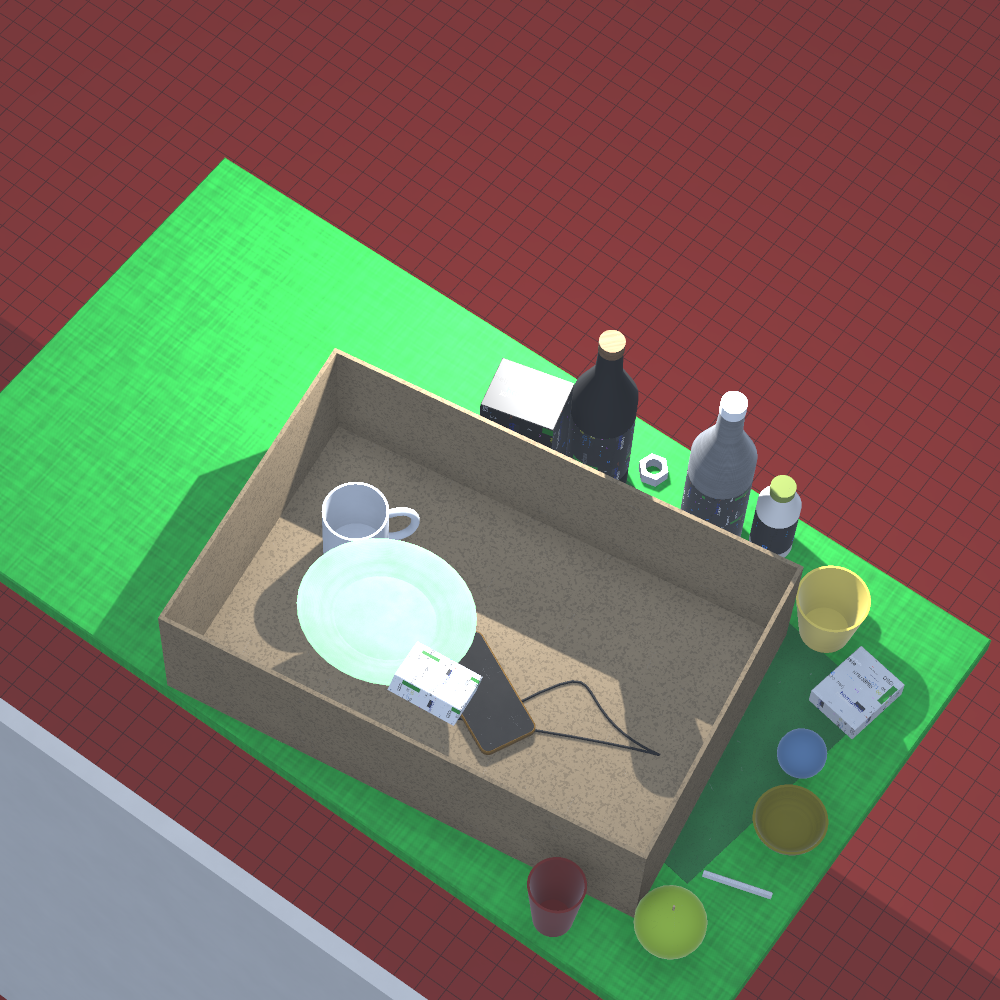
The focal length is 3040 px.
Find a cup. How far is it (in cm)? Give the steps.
Position in the image: (831, 607)
Edge pixels: (833, 566), (833, 651)
Size in the image = 651 - 566 = 85 px
Actual size ≈ 9.8 cm
Distance = focal length × actual size / size in the image = 3040 × 9.8 / 85 = 350.5 cm
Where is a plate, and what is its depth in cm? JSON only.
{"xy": [383, 607], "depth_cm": 344.1}
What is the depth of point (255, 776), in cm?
422.3
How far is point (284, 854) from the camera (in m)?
4.17
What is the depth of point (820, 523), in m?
4.45
